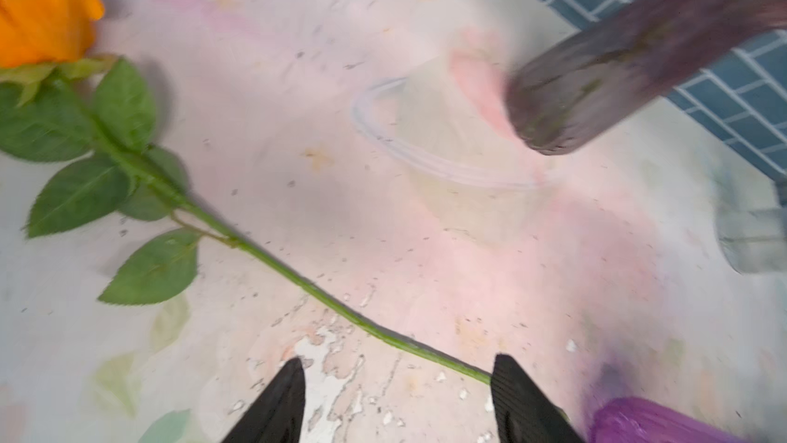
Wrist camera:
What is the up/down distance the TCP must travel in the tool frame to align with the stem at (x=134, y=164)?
12 mm up
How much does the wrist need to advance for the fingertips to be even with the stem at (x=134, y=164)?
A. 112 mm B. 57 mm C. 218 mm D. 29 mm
A
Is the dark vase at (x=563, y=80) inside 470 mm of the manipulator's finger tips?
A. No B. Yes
B
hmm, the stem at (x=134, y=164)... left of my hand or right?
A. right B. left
B
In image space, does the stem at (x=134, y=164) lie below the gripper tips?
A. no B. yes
A
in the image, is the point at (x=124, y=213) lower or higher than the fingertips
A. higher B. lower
A
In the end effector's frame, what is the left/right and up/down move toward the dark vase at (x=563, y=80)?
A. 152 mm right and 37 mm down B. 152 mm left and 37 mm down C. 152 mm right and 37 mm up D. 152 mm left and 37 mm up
C
